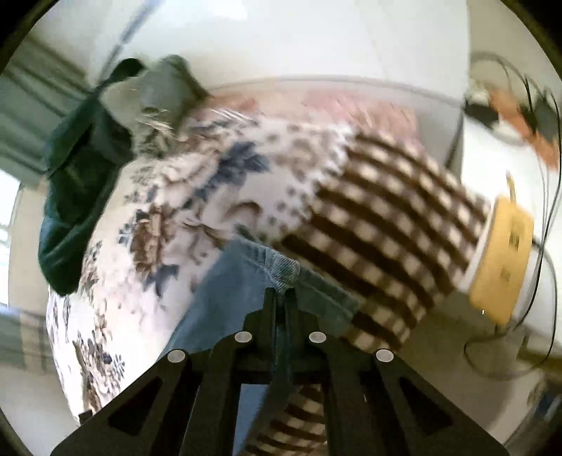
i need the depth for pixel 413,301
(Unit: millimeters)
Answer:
179 mm.
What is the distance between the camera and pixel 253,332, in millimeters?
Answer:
I'd say 79 mm.
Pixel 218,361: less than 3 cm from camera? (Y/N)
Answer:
N
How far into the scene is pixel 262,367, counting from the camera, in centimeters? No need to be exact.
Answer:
Pixel 262,367 sits about 6 cm away.
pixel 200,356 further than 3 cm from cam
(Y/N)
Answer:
Y
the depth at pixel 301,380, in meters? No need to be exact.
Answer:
Its depth is about 0.06 m.
